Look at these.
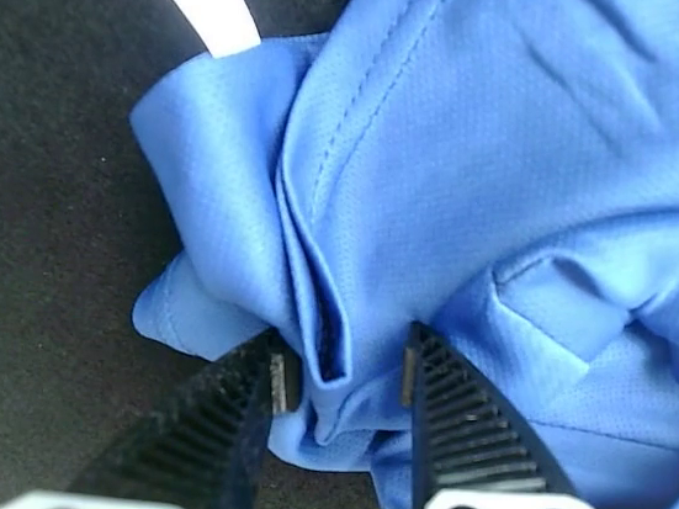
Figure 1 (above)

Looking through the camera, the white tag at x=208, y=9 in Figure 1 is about 0.134 meters away.
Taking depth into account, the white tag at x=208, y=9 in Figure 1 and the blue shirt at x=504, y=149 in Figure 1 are 0.077 meters apart.
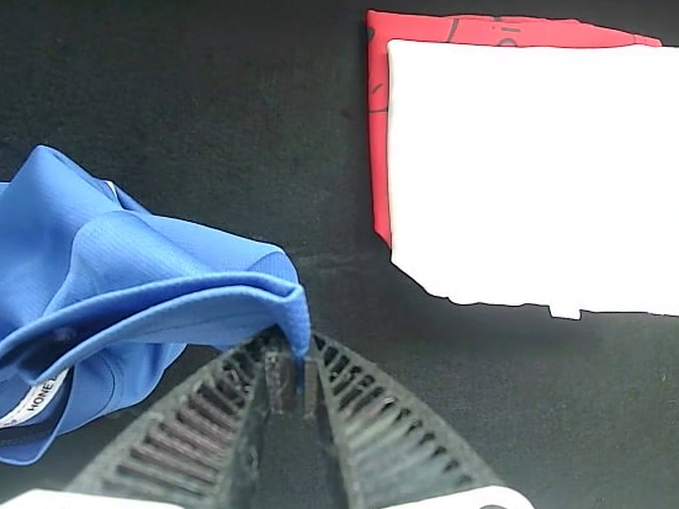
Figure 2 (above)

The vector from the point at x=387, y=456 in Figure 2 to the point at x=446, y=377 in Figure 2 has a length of 0.247 meters.
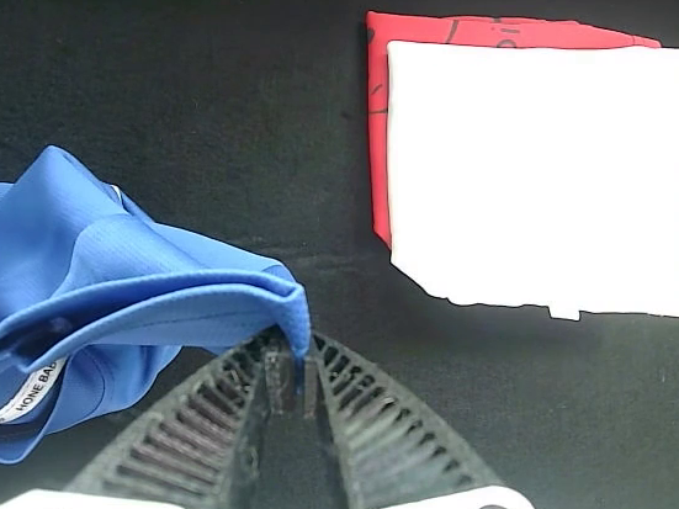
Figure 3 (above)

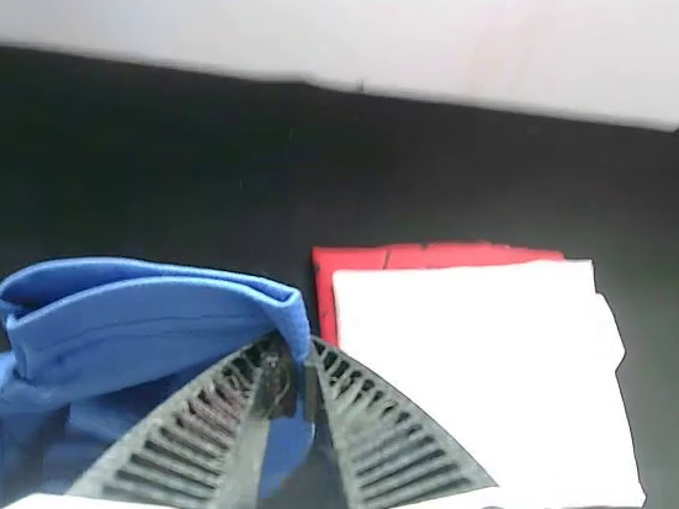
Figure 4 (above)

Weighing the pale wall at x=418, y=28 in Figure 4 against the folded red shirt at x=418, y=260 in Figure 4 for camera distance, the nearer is the folded red shirt.
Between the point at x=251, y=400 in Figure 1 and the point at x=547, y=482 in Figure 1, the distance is 0.052 meters.
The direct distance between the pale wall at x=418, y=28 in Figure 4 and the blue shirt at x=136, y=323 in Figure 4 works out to 0.384 meters.
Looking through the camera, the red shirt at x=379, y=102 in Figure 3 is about 0.315 meters away.
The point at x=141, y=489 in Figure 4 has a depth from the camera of 0.083 meters.
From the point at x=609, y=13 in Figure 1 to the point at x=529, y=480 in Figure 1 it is 0.091 meters.
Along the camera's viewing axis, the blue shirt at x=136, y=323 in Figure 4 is 0.139 meters out.
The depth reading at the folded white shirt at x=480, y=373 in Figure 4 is 0.334 meters.
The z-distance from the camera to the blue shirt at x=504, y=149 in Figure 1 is 0.125 meters.
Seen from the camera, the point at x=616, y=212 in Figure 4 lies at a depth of 0.458 meters.
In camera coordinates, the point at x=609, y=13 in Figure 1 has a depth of 0.115 meters.
